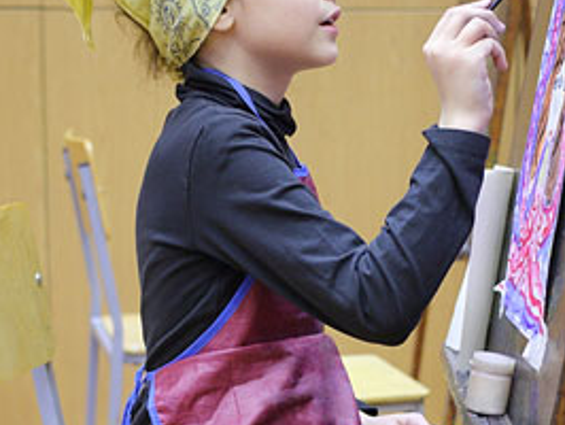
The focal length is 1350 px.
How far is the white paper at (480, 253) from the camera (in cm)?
137.6
